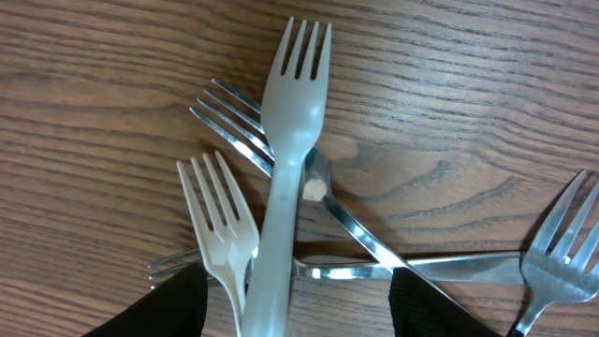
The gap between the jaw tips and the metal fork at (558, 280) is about 0.131 metres.
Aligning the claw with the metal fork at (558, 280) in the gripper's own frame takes 0.122 metres to the right and 0.036 metres down.
